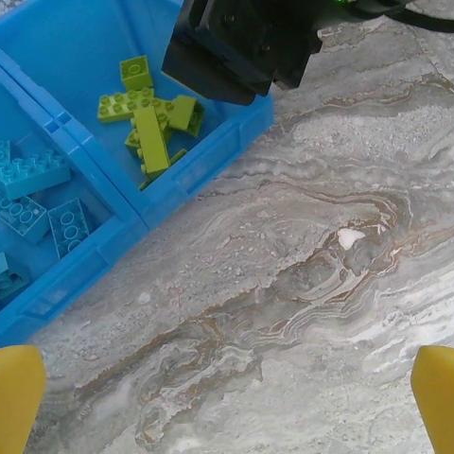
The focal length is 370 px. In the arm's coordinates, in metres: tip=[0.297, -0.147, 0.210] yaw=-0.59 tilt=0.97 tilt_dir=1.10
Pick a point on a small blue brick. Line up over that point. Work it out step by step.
Small blue brick: at (26, 217)
Going straight down, the gripper lands at: (274, 412)
Gap right in the picture ≈ -0.220 m
Gap up in the picture ≈ 0.165 m
Picture right, in the arm's axes = (cos(yaw), sin(yaw)) = (cos(-0.59), sin(-0.59)) = (0.831, -0.556)
Picture up, in the arm's axes = (-sin(yaw), cos(yaw)) = (0.556, 0.831)
Move = gap right × picture right + gap up × picture up = -0.220 × (0.831, -0.556) + 0.165 × (0.556, 0.831) = (-0.091, 0.259) m
Target = tip + move = (0.297, -0.147) + (-0.091, 0.259) = (0.206, 0.112) m
Length of the move = √((-0.091)² + 0.259²) = 0.275 m
Lined up before the move (within 0.02 m)? 0.275 ≥ 0.02, so no
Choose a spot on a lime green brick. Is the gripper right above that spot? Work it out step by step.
Lime green brick: at (135, 75)
Going straight down, the gripper lands at: (274, 412)
Gap right in the picture ≈ -0.129 m
Gap up in the picture ≈ 0.338 m
Picture right, in the arm's axes = (cos(yaw), sin(yaw)) = (cos(-0.59), sin(-0.59)) = (0.831, -0.556)
Picture up, in the arm's axes = (-sin(yaw), cos(yaw)) = (0.556, 0.831)
Move = gap right × picture right + gap up × picture up = -0.129 × (0.831, -0.556) + 0.338 × (0.556, 0.831) = (0.081, 0.353) m
Target = tip + move = (0.297, -0.147) + (0.081, 0.353) = (0.378, 0.206) m
Length of the move = √(0.081² + 0.353²) = 0.362 m
Lined up (within 0.02 m)? 0.362 ≥ 0.02, so no
